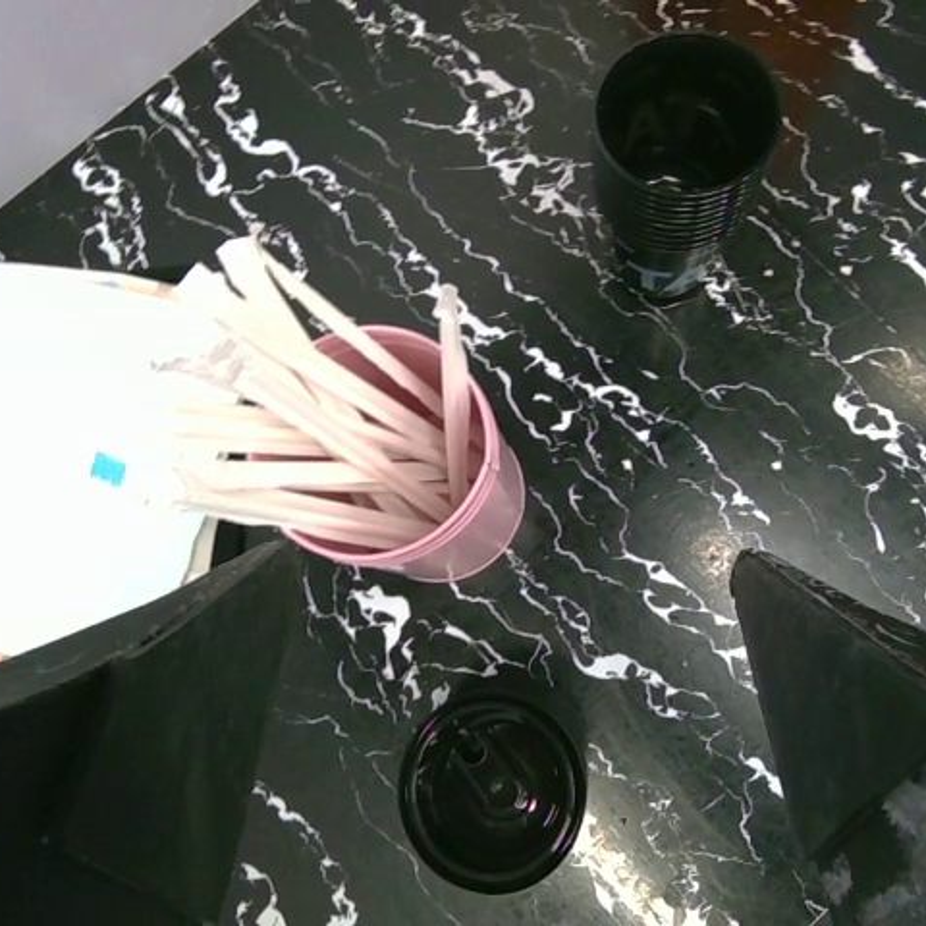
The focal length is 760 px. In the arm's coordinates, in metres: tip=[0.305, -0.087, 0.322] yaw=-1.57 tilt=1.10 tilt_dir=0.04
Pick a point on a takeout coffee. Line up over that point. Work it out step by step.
Takeout coffee: pixel (490, 791)
Spot straight below the gripper: (571, 621)
Error right in the picture ≈ -0.037 m
Error up in the picture ≈ -0.085 m
Picture right, in the arm's axes = (cos(yaw), sin(yaw)) = (cos(-1.57), sin(-1.57)) = (0.001, -1.000)
Picture up, in the arm's axes = (-sin(yaw), cos(yaw)) = (1.000, 0.001)
Move = error right · picture right + error up · picture up = -0.037 · (0.001, -1.000) + (-0.085) · (1.000, 0.001) = (-0.085, 0.037) m
Target = tip + move = (0.305, -0.087) + (-0.085, 0.037) = (0.220, -0.050) m
Distance to move = √((-0.085)² + 0.037²) = 0.093 m
Lined up to begin with (within 0.02 m)? 0.093 ≥ 0.02, so no
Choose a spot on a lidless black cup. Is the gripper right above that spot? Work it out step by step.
Lidless black cup: pixel (681, 136)
Spot straight below the gripper: (571, 621)
Error right in the picture ≈ 0.065 m
Error up in the picture ≈ 0.259 m
Picture right, in the arm's axes = (cos(yaw), sin(yaw)) = (cos(-1.57), sin(-1.57)) = (0.001, -1.000)
Picture up, in the arm's axes = (-sin(yaw), cos(yaw)) = (1.000, 0.001)
Move = error right · picture right + error up · picture up = 0.065 · (0.001, -1.000) + 0.259 · (1.000, 0.001) = (0.259, -0.065) m
Target = tip + move = (0.305, -0.087) + (0.259, -0.065) = (0.564, -0.152) m
Distance to move = √(0.259² + (-0.065)²) = 0.267 m
Lined up (within 0.02 m)? 0.267 ≥ 0.02, so no
